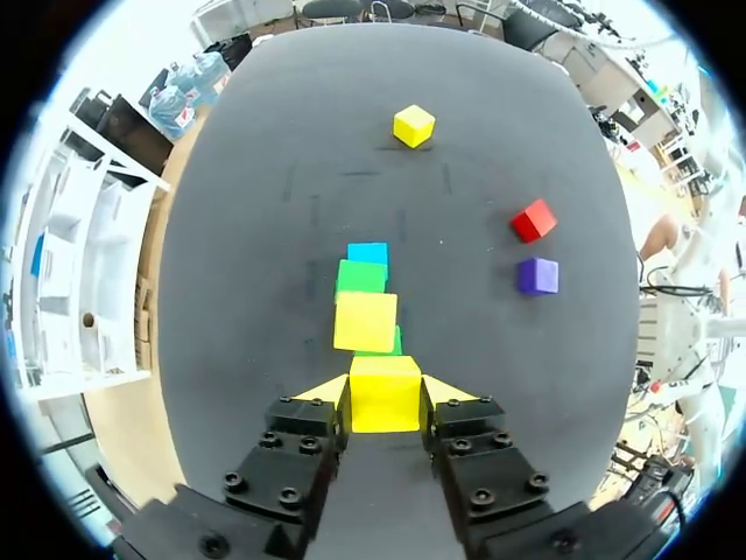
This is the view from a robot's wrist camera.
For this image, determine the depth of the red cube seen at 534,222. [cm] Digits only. 20
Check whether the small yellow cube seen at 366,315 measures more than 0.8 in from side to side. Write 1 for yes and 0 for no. 1
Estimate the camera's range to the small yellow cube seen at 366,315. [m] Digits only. 0.13
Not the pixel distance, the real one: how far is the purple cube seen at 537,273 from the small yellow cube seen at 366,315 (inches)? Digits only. 6
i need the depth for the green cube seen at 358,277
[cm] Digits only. 16
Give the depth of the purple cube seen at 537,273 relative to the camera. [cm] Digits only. 19
